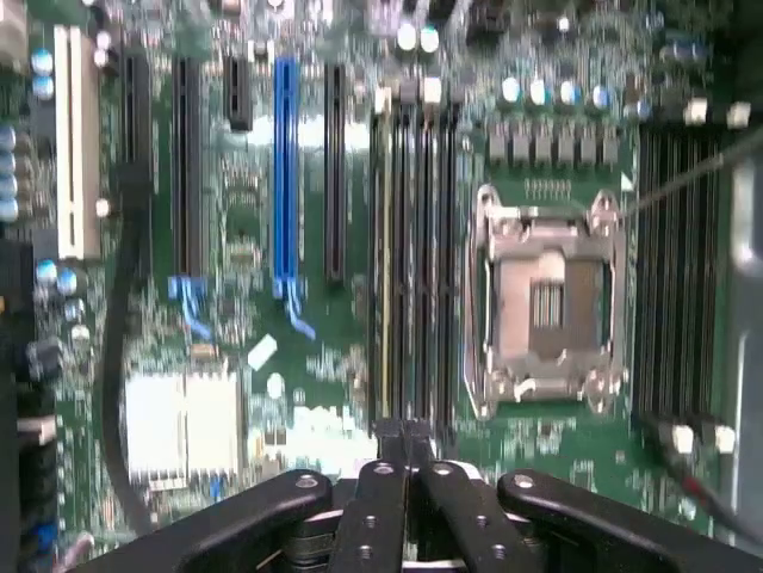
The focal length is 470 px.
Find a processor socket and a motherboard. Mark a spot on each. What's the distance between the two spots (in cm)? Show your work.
Processor socket: pixel (546, 322), depth ≈ 21.1 cm
Motherboard: pixel (377, 197), depth ≈ 20.3 cm
Offset across the image ≈ 9.4 cm
Depth offset = 21.1 - 20.3 = 0.8 cm
Distance = √(offset across the image² + depth offset²) = √(9.4² + 0.8²) = 9.4 cm
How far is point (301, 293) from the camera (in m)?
0.202
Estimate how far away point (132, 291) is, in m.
0.196
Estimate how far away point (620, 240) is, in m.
0.214
